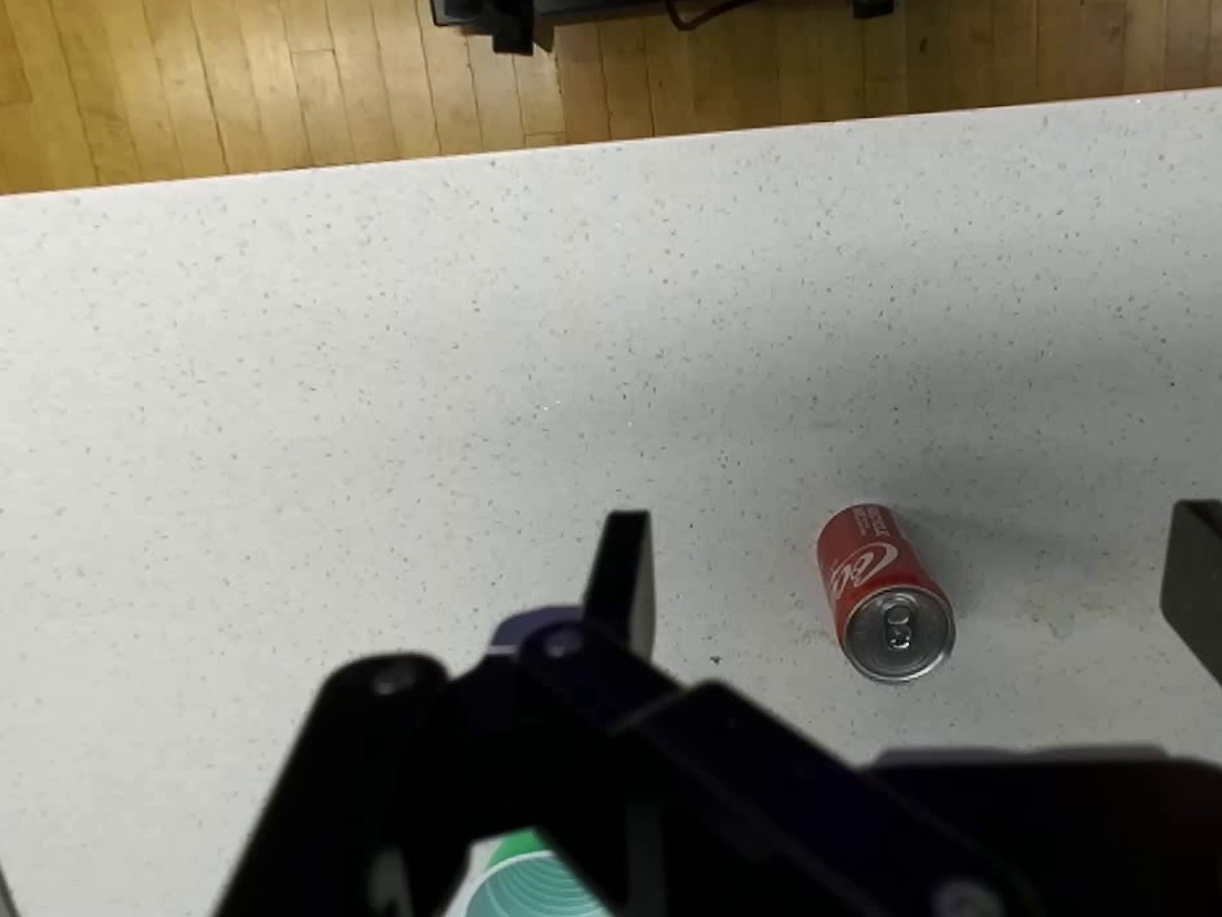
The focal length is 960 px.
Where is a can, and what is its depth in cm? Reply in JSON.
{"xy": [892, 611], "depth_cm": 44.5}
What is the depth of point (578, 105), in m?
1.258
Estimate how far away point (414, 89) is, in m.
1.290
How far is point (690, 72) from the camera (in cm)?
124.5
